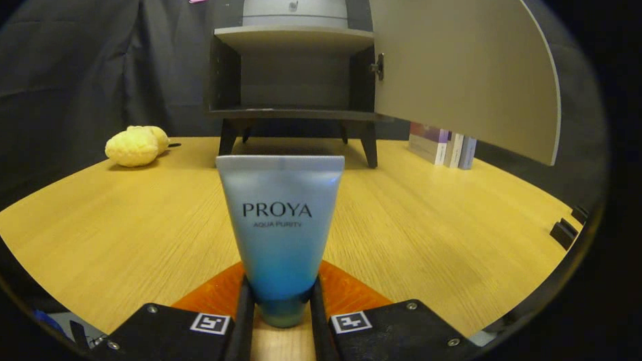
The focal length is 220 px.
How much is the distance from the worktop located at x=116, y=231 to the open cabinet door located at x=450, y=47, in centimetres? 46 cm
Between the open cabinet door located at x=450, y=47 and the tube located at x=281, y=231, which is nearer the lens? the tube
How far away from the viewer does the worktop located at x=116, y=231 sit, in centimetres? 18 cm
